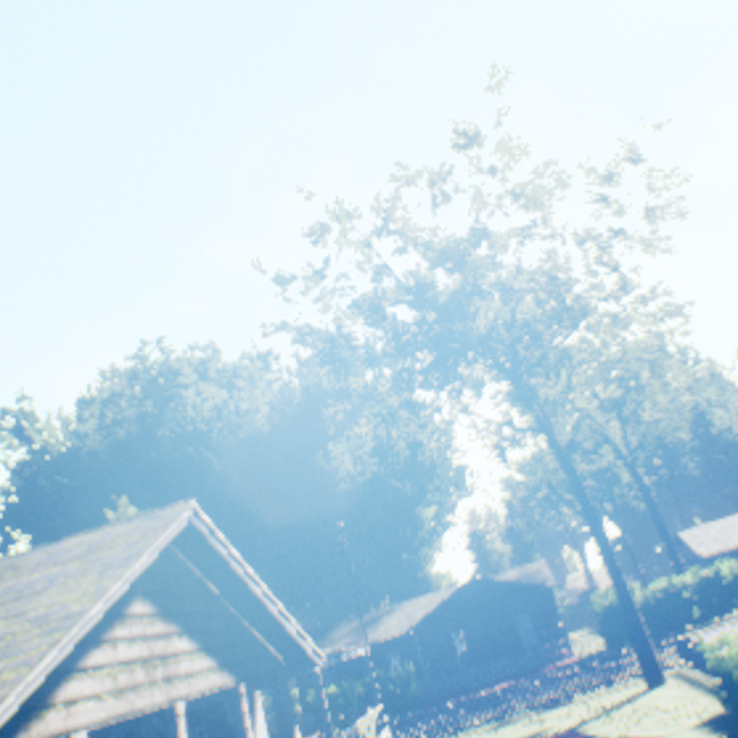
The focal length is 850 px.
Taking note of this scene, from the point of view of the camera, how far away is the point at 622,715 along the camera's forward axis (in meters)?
30.0

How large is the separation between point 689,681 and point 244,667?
25.1 m

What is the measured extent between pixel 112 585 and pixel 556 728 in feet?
89.1

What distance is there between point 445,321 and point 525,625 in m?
32.1

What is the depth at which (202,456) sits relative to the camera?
249 ft

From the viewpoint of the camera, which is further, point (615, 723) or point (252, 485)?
point (252, 485)

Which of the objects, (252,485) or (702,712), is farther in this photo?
(252,485)

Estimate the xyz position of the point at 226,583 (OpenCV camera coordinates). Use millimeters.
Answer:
(-2076, 3068, 12994)

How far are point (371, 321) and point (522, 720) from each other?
58.0 feet

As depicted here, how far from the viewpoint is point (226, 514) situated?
253ft

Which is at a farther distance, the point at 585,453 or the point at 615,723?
the point at 585,453

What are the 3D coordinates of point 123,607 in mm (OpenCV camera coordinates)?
(-2707, 2571, 9853)

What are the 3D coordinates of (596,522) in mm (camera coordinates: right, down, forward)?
(9600, 6224, 36177)

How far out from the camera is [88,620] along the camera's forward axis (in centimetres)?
788

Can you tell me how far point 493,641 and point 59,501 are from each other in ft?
140

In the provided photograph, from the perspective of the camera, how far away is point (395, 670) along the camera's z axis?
54564 millimetres

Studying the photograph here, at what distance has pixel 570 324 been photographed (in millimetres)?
33646

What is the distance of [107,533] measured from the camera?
10.9 metres

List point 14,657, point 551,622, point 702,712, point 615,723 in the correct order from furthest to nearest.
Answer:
point 551,622 > point 615,723 > point 702,712 > point 14,657

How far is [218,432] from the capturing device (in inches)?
3167

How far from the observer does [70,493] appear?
264 ft

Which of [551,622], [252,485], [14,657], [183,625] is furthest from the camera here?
[252,485]

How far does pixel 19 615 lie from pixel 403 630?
6009cm
